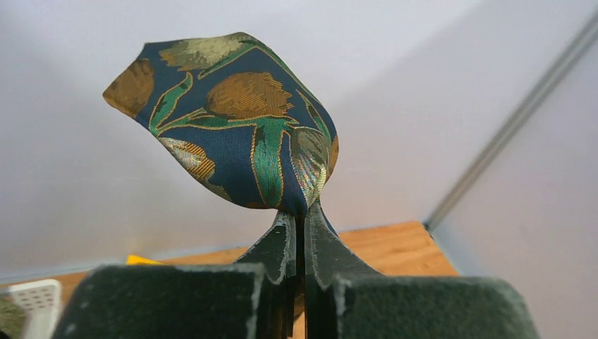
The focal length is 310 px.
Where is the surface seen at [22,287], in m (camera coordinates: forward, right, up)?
(0.486, -0.454, -0.185)

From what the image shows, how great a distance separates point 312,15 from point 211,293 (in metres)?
0.46

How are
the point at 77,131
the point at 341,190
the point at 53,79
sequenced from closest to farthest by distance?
the point at 53,79 → the point at 77,131 → the point at 341,190

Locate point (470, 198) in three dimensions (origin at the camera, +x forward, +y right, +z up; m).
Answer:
(0.881, 0.481, -0.075)

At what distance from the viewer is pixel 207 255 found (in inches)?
28.06

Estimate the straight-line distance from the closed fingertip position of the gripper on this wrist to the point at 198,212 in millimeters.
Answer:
530

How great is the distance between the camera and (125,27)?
362 millimetres

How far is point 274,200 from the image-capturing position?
0.397 feet

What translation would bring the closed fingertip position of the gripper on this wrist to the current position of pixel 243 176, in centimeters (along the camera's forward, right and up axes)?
(-2.9, -2.3, 1.6)

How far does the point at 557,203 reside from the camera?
681 millimetres

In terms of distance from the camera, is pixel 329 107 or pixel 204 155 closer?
pixel 204 155

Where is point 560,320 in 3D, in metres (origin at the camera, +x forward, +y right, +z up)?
(0.677, 0.576, -0.334)

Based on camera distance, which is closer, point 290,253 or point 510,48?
point 290,253

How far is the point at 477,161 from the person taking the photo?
836 mm

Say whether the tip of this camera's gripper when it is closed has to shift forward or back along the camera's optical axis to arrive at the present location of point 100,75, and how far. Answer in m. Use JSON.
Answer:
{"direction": "forward", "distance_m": 0.241}

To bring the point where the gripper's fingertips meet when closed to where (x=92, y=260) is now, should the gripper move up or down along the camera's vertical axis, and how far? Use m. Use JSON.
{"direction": "down", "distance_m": 0.166}

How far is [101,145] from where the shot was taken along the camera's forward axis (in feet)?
1.50

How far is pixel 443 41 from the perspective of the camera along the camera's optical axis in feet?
1.74

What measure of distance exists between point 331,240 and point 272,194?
34 millimetres

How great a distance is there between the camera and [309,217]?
0.12 metres

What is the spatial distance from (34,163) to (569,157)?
999 millimetres

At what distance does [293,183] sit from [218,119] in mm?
42

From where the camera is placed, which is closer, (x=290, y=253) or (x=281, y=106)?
(x=290, y=253)

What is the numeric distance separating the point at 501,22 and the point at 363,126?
301 millimetres

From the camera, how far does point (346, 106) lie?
56.2 cm

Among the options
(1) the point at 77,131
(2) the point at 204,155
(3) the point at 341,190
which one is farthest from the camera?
(3) the point at 341,190

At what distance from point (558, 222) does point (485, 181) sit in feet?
0.64
